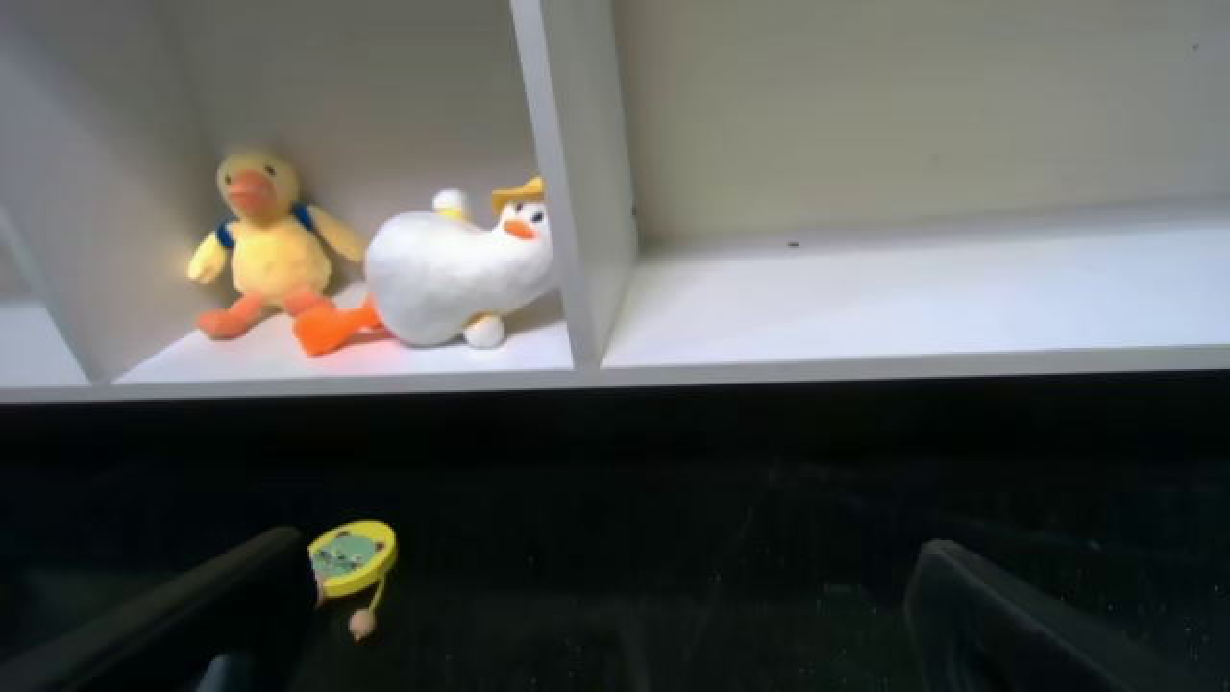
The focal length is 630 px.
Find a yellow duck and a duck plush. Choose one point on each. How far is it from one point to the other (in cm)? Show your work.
Yellow duck: pixel (279, 262), depth ≈ 42.1 cm
Duck plush: pixel (458, 271), depth ≈ 34.8 cm
Offset in the image plane ≈ 13.9 cm
Depth offset = 42.1 - 34.8 = 7.3 cm
Straight-line distance = sqrt(offset in the image plane^2 + depth offset^2) = sqrt(13.9^2 + 7.3^2) = 15.7 cm
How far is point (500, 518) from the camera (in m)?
0.367
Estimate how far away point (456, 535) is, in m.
0.359
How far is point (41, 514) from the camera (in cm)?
44.0
